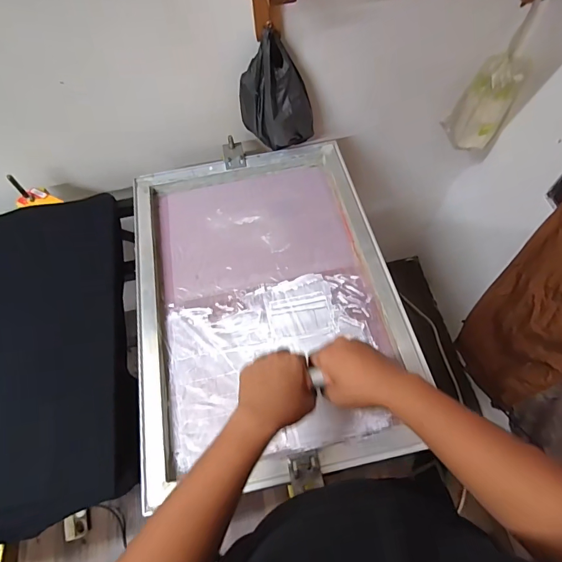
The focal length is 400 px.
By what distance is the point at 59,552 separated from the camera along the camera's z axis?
1.285 metres

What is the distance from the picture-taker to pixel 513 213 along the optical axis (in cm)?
106.1

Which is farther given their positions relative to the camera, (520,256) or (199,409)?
(520,256)

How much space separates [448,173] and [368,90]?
14.48 inches

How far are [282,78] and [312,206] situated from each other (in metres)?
0.262

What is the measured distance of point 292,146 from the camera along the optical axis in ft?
2.976

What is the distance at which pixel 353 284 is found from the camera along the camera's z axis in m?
0.750

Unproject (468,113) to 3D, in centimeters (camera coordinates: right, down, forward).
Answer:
(47.4, -42.5, 100.4)

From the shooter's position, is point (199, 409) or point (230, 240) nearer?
point (199, 409)

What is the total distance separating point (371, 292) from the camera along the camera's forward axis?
73.8cm

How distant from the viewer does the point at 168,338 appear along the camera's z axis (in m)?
0.714

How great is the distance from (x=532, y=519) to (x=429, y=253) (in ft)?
4.334

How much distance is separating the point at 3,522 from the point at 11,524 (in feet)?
0.036

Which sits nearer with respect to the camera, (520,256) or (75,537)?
(520,256)

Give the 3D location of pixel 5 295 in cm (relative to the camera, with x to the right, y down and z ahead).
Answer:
(-53.7, 2.9, 77.2)

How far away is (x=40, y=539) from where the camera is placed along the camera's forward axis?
1297 millimetres

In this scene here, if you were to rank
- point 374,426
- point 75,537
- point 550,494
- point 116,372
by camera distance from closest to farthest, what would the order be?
point 550,494 → point 374,426 → point 116,372 → point 75,537

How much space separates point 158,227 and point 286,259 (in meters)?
0.288

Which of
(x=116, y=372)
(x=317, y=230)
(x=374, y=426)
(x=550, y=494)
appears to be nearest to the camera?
(x=550, y=494)

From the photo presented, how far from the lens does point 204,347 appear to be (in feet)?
2.302

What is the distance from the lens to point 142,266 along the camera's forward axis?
0.761m

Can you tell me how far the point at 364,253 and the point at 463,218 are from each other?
71.7cm

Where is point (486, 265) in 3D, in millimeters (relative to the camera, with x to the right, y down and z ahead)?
(644, -48, 1243)
